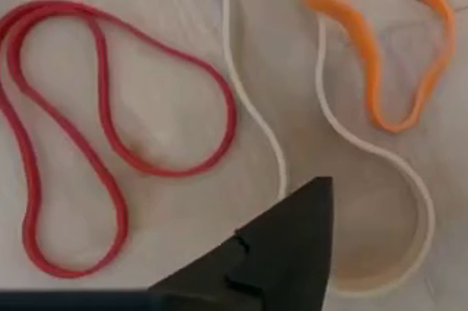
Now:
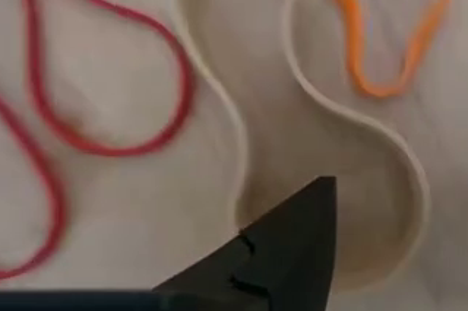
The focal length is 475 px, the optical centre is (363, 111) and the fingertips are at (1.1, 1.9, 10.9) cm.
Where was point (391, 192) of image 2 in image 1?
[401, 209]
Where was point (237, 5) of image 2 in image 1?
[277, 51]
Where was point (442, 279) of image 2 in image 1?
[443, 283]
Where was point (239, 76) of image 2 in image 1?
[277, 111]
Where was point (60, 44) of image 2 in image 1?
[126, 82]
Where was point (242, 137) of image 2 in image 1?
[278, 162]
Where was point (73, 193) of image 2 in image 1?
[135, 207]
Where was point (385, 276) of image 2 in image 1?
[394, 281]
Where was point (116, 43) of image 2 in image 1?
[173, 81]
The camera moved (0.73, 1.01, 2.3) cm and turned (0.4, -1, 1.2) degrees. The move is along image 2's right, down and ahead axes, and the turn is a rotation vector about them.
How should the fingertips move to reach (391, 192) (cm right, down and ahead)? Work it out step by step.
Same point in image 1: (401, 209)
Lens distortion: small
Without the rotation = (401, 209) rotated by (-0.4, 1, -1.2) degrees = (412, 212)
Disparity in x = 412 - 391 = 21 px
Pixels from centre = 412 - 363 = 49 px
Depth = (focal length * move right - pixels from centre * move ahead) / disparity = (475 * 0.73 - 49 * 2.3) / 21 = (346.75 - 112.7) / 21 = 234.05 / 21 = 11.1 cm
Right of the camera = (x - centre x) * depth / focal length = (391 - 363) * 11.1 / 475 = 0.7 cm
Down from the camera = (y - centre y) * depth / focal length = (192 - 111) * 11.1 / 475 = 1.9 cm
Offset = (right, down, depth) - fingertips = (0.7, 1.9, 11.1) - (1.1, 1.9, 10.9) = (-0.4, 0.0, 0.2) cm
Between the fingers? yes
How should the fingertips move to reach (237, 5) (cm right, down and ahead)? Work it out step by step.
Same point in image 1: (277, 51)
Lens distortion: small
Without the rotation = (277, 51) rotated by (-0.4, 1, -1.2) degrees = (284, 56)
Disparity in y = 56 - 5 = 51 px
Pixels from centre = 56 - 111 = -55 px
Depth = (focal length * move down - pixels from centre * move ahead) / disparity = (475 * 1.01 - (-55) * 2.3) / 51 = (479.75 - (-126.5)) / 51 = 606.25 / 51 = 11.9 cm
Right of the camera = (x - centre x) * depth / focal length = (237 - 363) * 11.9 / 475 = -3.2 cm
Down from the camera = (y - centre y) * depth / focal length = (5 - 111) * 11.9 / 475 = -2.7 cm
Offset = (right, down, depth) - fingertips = (-3.2, -2.7, 11.9) - (1.1, 1.9, 10.9) = (-4.3, -4.6, 1.0) cm
Between the fingers? no
